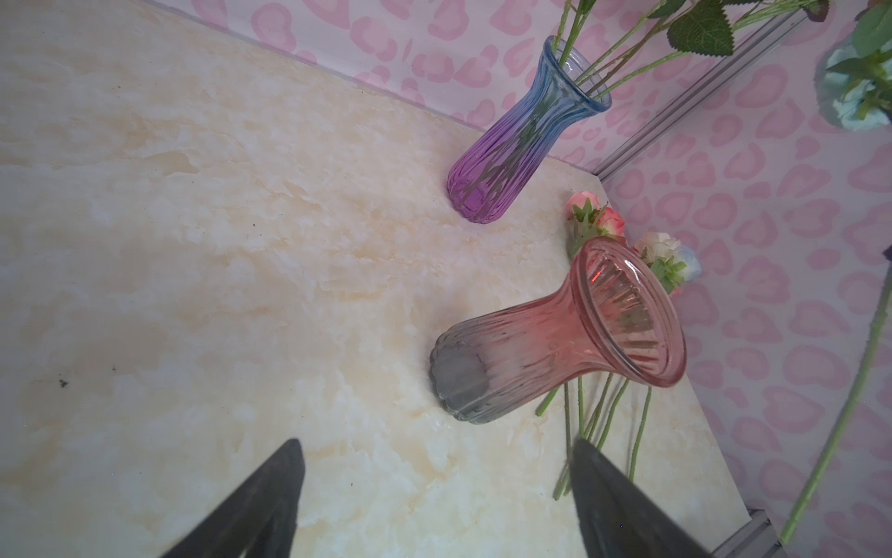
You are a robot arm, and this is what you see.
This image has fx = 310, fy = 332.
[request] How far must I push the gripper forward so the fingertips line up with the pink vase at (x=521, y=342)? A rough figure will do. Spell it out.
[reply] One hundred forty-six millimetres
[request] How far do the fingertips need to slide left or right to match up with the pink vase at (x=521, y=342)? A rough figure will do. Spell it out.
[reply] Right: seventy-five millimetres
